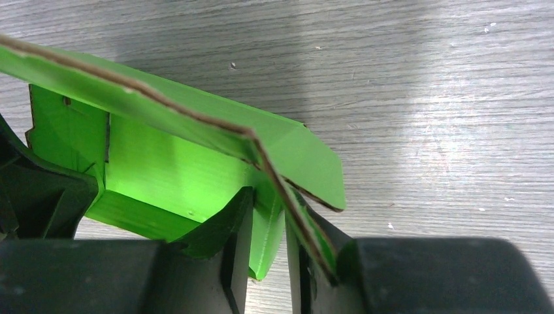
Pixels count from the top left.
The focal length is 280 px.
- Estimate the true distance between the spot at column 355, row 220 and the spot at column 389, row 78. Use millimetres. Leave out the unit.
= 78
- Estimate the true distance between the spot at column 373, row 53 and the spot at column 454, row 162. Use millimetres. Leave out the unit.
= 67
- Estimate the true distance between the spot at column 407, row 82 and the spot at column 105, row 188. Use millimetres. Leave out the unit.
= 193
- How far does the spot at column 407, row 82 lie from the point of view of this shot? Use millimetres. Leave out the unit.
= 133
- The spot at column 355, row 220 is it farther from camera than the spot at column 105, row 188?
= No.
